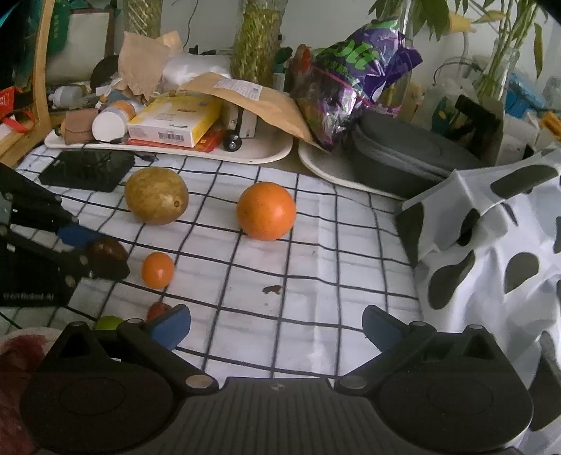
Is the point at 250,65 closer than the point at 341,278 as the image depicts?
No

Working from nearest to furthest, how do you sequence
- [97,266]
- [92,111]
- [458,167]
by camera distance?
[97,266] < [458,167] < [92,111]

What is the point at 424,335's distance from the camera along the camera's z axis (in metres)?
0.076

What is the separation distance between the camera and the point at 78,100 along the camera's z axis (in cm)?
32.6

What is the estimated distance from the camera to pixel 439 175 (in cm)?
24.9

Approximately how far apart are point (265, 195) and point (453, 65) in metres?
0.923

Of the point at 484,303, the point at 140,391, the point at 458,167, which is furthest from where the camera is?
the point at 458,167

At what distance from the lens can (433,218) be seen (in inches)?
9.59

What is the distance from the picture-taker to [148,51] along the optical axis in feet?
0.980

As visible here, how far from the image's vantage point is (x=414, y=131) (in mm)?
297

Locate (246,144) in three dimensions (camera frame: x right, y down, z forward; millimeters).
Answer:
(-43, -137, 342)

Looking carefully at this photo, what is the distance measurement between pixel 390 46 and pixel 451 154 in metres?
0.163

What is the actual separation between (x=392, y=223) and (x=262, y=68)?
1.014 feet

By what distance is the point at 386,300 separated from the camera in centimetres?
21.6

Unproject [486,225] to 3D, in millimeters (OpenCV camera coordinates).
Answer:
(194, -17, 188)

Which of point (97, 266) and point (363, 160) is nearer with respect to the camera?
point (97, 266)

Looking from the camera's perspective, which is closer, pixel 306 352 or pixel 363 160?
pixel 306 352

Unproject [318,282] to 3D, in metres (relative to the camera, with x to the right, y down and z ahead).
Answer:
(0.034, 0.033, 0.218)

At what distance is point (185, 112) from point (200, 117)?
0.029 meters

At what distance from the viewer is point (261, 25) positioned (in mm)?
299

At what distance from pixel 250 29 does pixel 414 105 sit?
1.300 feet

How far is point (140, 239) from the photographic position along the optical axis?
0.723 ft

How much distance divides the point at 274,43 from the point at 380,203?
0.984 ft
